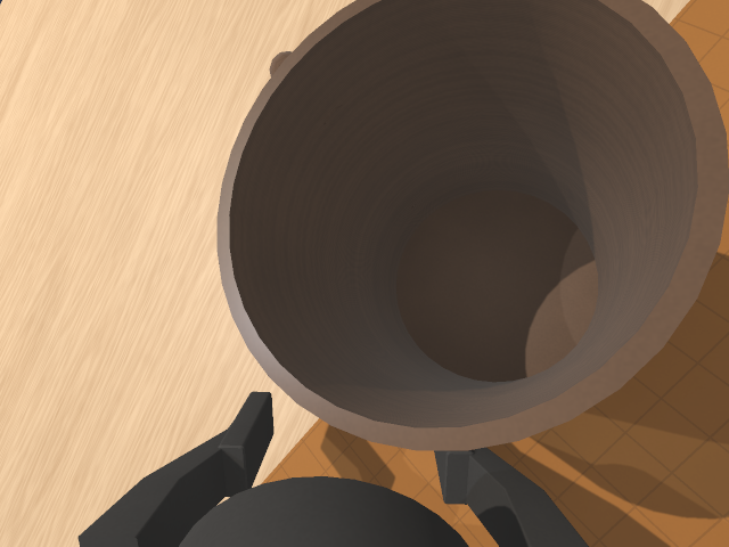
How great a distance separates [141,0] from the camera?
0.947 ft

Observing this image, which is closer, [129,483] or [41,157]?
[129,483]

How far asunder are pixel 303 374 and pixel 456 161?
94 millimetres

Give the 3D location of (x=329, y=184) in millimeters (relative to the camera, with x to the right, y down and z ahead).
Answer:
(-9, -24, 108)

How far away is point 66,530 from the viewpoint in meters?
0.227

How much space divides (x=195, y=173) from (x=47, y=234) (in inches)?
5.36

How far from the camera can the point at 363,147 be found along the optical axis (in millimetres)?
109

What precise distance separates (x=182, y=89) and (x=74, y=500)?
24.9 centimetres

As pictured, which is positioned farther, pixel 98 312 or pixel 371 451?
pixel 98 312

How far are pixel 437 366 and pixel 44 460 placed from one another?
25.0 cm

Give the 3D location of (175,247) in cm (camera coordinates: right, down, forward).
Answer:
(-10.7, -1.5, 23.2)

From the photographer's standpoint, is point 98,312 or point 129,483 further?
point 98,312

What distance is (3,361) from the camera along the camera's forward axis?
10.95 inches

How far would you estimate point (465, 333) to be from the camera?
15.3 centimetres

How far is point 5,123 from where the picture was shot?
13.24 inches

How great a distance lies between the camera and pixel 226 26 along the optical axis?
0.813 ft

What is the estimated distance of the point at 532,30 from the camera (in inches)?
2.85
